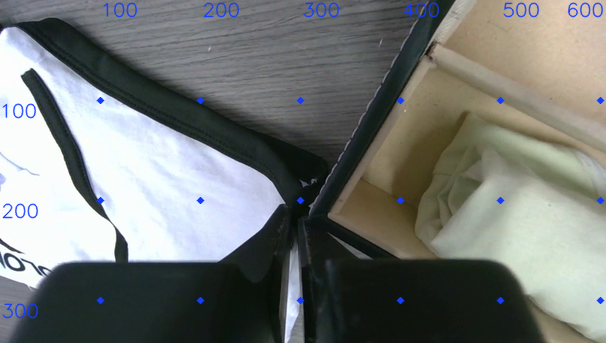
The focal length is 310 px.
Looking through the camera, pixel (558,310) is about 96 mm away.
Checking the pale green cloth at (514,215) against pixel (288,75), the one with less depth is the pale green cloth at (514,215).
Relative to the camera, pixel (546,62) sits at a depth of 109 mm.
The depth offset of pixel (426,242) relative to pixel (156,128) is -53 mm.
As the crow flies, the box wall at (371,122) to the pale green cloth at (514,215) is 47 mm.
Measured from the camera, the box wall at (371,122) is 92 mm away.
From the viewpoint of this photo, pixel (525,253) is 86 mm away.
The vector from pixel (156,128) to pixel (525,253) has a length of 163 mm.
